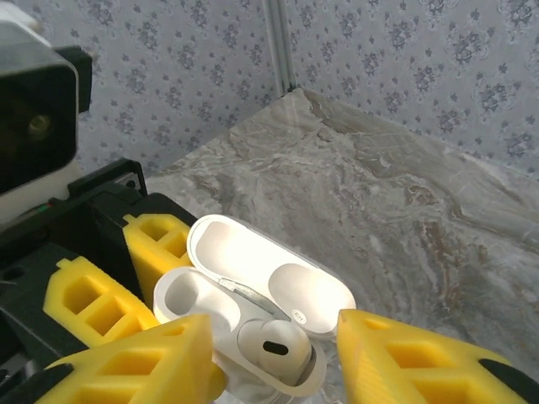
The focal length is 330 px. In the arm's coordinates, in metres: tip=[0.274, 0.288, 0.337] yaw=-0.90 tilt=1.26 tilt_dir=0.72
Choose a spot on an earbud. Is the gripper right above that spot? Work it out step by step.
Earbud: at (273, 348)
Where the gripper would land: (277, 334)
Gap right in the image ~ -0.002 m
Gap up in the image ~ -0.002 m
Image right, in the arm's axes = (cos(yaw), sin(yaw)) = (cos(-0.90), sin(-0.90)) = (0.622, -0.783)
Image up, in the arm's axes = (-sin(yaw), cos(yaw)) = (0.783, 0.622)
Move = gap right * image right + gap up * image up = -0.002 * (0.622, -0.783) + (-0.002) * (0.783, 0.622) = (-0.003, 0.000) m
New position = tip + move = (0.274, 0.288) + (-0.003, 0.000) = (0.271, 0.288) m
Length of the move = sqrt((-0.003)**2 + 0.000**2) = 0.003 m
Lined up (within 0.02 m)? 0.003 < 0.02, so yes
